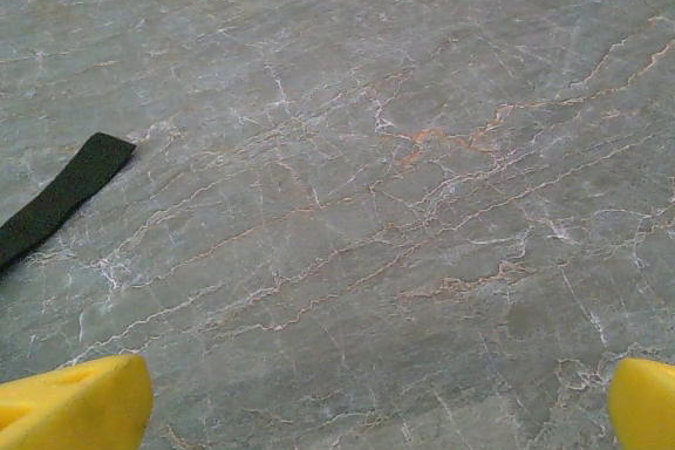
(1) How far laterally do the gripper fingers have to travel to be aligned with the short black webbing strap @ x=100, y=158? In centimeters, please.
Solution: Left: 14.2 centimeters.
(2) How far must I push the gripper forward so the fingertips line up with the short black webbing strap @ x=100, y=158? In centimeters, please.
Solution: ~14.9 centimeters.
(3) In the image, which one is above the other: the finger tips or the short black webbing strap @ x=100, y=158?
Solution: The short black webbing strap @ x=100, y=158.
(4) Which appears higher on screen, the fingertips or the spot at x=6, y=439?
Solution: The fingertips.
